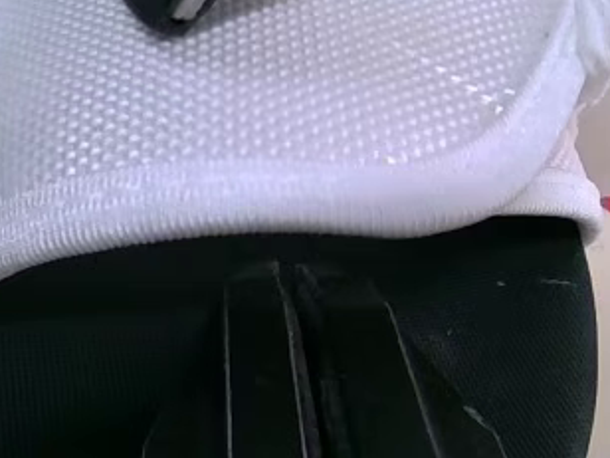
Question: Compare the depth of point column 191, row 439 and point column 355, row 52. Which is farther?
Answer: Point column 355, row 52.

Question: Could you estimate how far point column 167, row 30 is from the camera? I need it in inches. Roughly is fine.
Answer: 4in.

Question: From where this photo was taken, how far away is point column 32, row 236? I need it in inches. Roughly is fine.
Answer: 3in.

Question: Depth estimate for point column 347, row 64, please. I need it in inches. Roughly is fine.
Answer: 4in.

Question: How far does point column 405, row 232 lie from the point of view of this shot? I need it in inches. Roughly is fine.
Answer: 3in.

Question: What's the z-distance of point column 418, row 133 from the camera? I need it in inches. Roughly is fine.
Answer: 3in.

